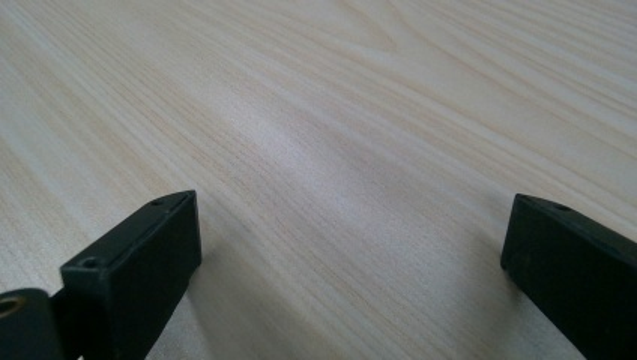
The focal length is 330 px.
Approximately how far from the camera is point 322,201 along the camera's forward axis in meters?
0.107

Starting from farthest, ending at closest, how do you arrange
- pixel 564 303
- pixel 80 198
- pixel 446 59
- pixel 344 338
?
pixel 446 59 → pixel 80 198 → pixel 344 338 → pixel 564 303

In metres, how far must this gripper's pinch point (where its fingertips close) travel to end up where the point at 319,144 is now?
0.021

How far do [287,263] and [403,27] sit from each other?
11.5cm

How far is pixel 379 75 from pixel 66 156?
0.121 m

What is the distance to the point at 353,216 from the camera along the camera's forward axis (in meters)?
0.105

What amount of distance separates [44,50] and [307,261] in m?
0.148

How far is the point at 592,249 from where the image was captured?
0.202 ft

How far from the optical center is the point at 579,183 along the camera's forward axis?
109 millimetres

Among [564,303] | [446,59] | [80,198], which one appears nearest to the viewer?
[564,303]

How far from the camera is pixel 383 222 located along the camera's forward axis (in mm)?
104

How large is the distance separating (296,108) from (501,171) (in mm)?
76

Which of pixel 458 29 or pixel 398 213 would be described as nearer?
pixel 398 213

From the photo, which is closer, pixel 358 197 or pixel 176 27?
pixel 358 197

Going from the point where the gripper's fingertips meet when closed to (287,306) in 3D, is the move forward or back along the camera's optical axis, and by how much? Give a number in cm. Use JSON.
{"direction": "back", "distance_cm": 2.0}

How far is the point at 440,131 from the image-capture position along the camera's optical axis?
4.71 inches

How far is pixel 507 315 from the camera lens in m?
0.090

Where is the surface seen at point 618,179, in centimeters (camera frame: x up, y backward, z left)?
(0.0, -10.9, -10.1)

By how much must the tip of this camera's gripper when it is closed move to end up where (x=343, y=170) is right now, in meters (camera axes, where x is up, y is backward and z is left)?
(0.010, 0.000, 0.000)

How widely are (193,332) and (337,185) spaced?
61mm

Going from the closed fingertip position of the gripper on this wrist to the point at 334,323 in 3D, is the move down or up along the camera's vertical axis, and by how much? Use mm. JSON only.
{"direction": "down", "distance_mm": 33}

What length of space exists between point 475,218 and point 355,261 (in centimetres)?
4.1

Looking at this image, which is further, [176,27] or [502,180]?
[176,27]

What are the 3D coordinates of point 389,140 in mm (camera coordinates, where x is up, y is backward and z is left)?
(14, -118, -26)

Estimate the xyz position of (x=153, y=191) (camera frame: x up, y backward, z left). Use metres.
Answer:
(-0.004, -0.109, 0.055)

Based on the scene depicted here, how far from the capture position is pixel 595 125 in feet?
0.393

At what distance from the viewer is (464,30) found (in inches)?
5.70
